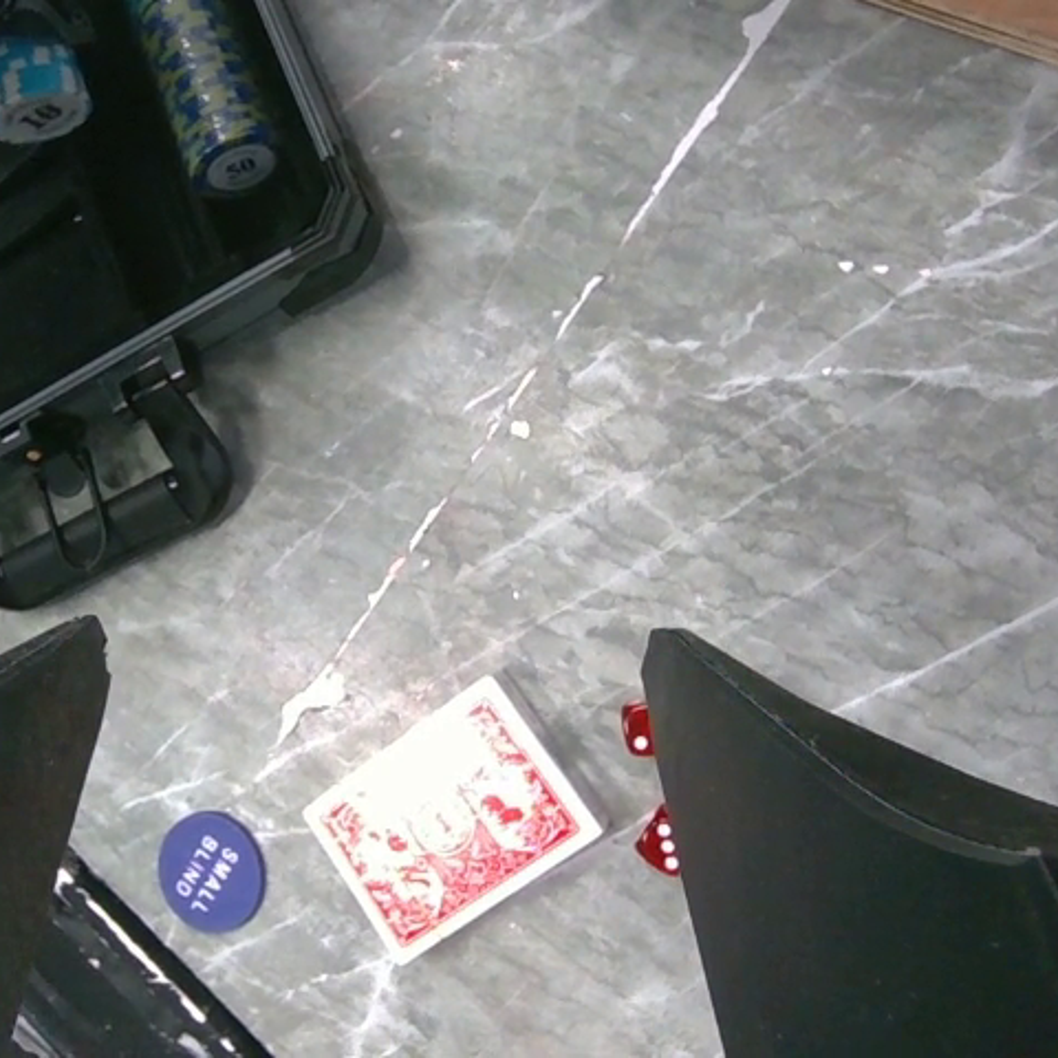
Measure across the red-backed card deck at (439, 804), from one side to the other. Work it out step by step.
Physical size ~ 6.4 cm
Edge pixels: (398, 741), (501, 898)
Size in the image = sqrt((501 - 398)**2 + (898 - 741)**2) = 188 px
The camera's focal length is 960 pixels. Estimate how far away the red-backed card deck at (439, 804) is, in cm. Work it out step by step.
Distance = focal length * physical size / size in the image = 960 * 6.4 / 188 = 32.7 cm
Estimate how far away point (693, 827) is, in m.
0.122
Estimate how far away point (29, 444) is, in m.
0.369
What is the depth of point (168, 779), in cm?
39.5
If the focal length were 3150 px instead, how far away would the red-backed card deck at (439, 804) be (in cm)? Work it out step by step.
Distance = focal length * physical size / size in the image = 3150 * 6.4 / 188 = 107.2 cm
